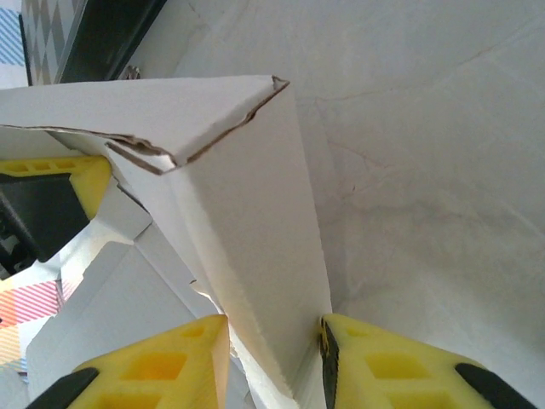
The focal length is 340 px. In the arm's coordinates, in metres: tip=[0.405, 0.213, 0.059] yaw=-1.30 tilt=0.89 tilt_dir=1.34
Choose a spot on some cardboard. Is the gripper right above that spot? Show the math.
Cardboard: pixel (205, 151)
Where the gripper would land: (366, 292)
Error right in the image ≈ 0.017 m (measured parallel to the ground, though from here the point appears left of the landing spot)
Error up in the image ≈ 0.047 m
Image right, in the arm's axes = (cos(yaw), sin(yaw)) = (cos(-1.30), sin(-1.30)) = (0.267, -0.964)
Image up, in the arm's axes = (-sin(yaw), cos(yaw)) = (0.964, 0.267)
Move = error right × image right + error up × image up = 0.017 × (0.267, -0.964) + 0.047 × (0.964, 0.267) = (0.050, -0.004) m
Goal = tip + move = (0.405, 0.213) + (0.050, -0.004) = (0.455, 0.209) m
Length of the move = √(0.050² + (-0.004)²) = 0.050 m
Lined up (within 0.02 m)? 0.050 ≥ 0.02, so no
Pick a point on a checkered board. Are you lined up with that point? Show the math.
Checkered board: pixel (49, 20)
Where the gripper would land: (366, 292)
Error right in the image ≈ -0.302 m
Error up in the image ≈ 0.192 m
Image right, in the arm's axes = (cos(yaw), sin(yaw)) = (cos(-1.30), sin(-1.30)) = (0.267, -0.964)
Image up, in the arm's axes = (-sin(yaw), cos(yaw)) = (0.964, 0.267)
Move = error right × image right + error up × image up = -0.302 × (0.267, -0.964) + 0.192 × (0.964, 0.267) = (0.104, 0.342) m
Goal = tip + move = (0.405, 0.213) + (0.104, 0.342) = (0.509, 0.555) m
Length of the move = √(0.104² + 0.342²) = 0.357 m
Lined up (within 0.02 m)? 0.357 ≥ 0.02, so no
